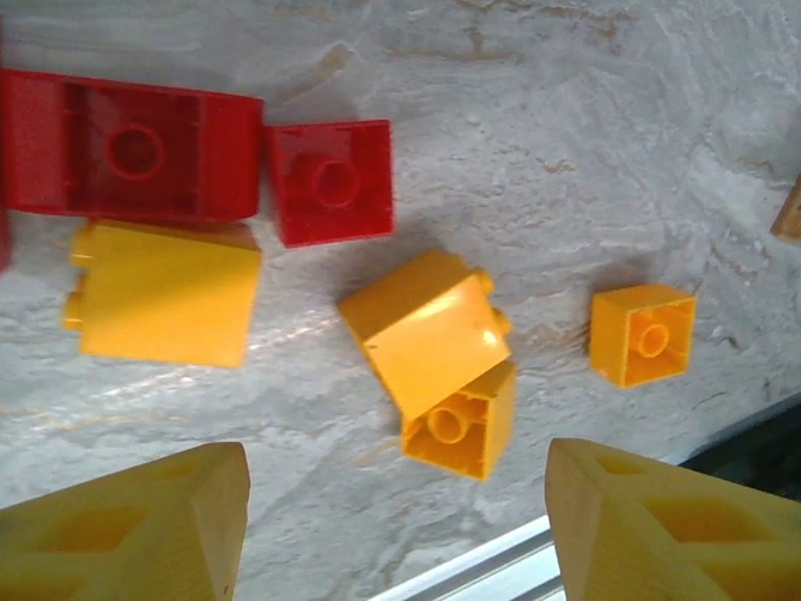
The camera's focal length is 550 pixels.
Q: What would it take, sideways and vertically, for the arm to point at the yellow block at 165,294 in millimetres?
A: 55 mm to the left and 8 mm up
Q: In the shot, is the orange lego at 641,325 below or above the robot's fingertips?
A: Above
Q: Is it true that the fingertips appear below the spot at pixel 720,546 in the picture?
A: No
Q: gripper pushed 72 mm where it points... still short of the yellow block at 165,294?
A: No
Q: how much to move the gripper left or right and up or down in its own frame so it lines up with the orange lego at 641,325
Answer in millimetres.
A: 92 mm to the right and 37 mm down
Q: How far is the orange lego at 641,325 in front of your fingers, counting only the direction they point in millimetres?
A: 107 mm
